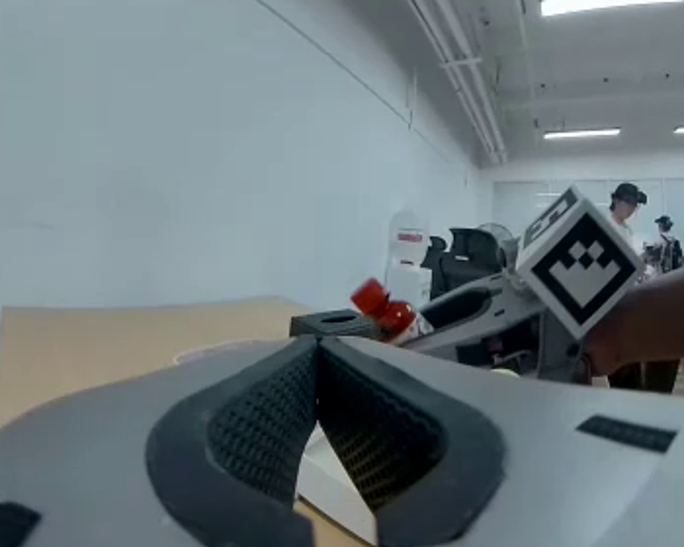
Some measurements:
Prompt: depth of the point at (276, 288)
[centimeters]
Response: 142.1

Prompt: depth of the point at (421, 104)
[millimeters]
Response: 2591

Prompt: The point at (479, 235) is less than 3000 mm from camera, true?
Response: yep

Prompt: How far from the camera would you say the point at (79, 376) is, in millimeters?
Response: 420

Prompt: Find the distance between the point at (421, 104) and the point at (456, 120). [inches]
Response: 53.4

